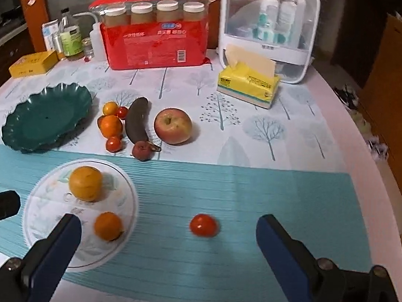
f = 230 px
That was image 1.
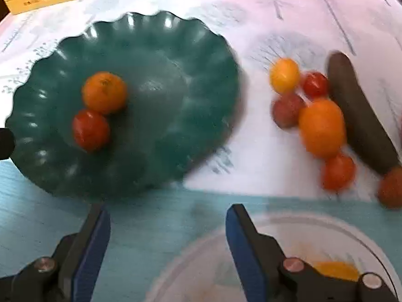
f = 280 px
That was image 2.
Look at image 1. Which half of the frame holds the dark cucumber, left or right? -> left
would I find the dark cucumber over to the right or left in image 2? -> right
